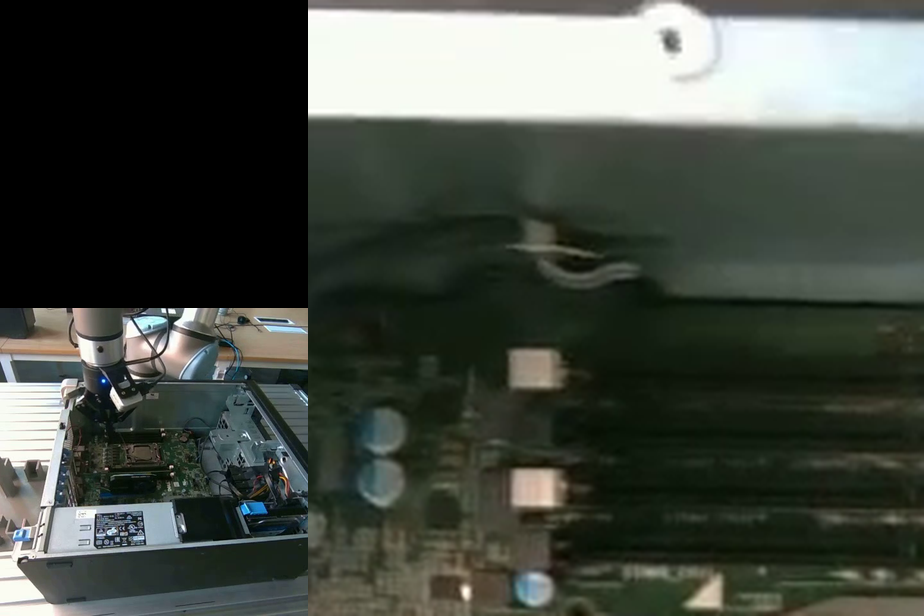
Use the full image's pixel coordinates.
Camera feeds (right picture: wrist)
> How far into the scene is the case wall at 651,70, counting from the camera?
Maybe 8.0 cm.
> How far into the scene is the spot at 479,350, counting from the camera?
Maybe 22.4 cm.
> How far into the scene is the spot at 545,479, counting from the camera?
Maybe 20.4 cm.
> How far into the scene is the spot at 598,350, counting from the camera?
Maybe 22.6 cm.
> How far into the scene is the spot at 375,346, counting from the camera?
Maybe 22.3 cm.
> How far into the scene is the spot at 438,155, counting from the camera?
Maybe 14.8 cm.
